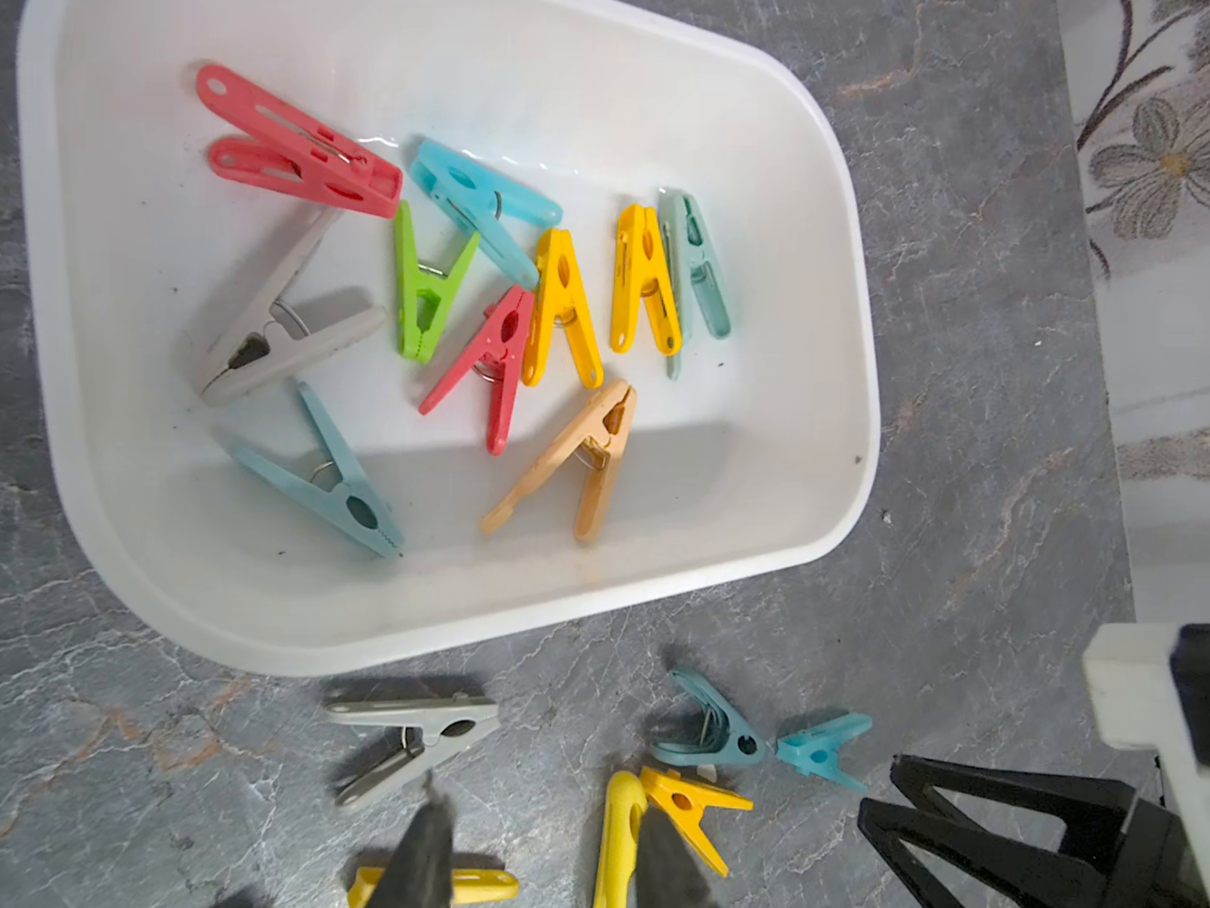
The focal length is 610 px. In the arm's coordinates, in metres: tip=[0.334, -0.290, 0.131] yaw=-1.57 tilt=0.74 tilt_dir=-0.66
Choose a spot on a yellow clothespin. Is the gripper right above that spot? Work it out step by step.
Yellow clothespin: at (615, 872)
Where the gripper would land: (537, 831)
Error right in the image ≈ -0.001 m
Error up in the image ≈ 0.003 m
Image right, in the arm's axes = (cos(yaw), sin(yaw)) = (cos(-1.57), sin(-1.57)) = (0.001, -1.000)
Image up, in the arm's axes = (-sin(yaw), cos(yaw)) = (1.000, 0.001)
Move = error right × image right + error up × image up = -0.001 × (0.001, -1.000) + 0.003 × (1.000, 0.001) = (0.003, 0.001) m
Goal = tip + move = (0.334, -0.290) + (0.003, 0.001) = (0.337, -0.289) m
Length of the move = √(0.003² + 0.001²) = 0.003 m
Lined up (within 0.02 m)? 0.003 < 0.02, so yes
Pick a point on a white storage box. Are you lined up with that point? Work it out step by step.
White storage box: at (55, 342)
Where the gripper would land: (537, 831)
Error right in the image ≈ -0.073 m
Error up in the image ≈ 0.077 m
Image right, in the arm's axes = (cos(yaw), sin(yaw)) = (cos(-1.57), sin(-1.57)) = (0.001, -1.000)
Image up, in the arm's axes = (-sin(yaw), cos(yaw)) = (1.000, 0.001)
Move = error right × image right + error up × image up = -0.073 × (0.001, -1.000) + 0.077 × (1.000, 0.001) = (0.077, 0.073) m
Goal = tip + move = (0.334, -0.290) + (0.077, 0.073) = (0.411, -0.217) m
Length of the move = √(0.077² + 0.073²) = 0.106 m
Lined up (within 0.02 m)? 0.106 ≥ 0.02, so no
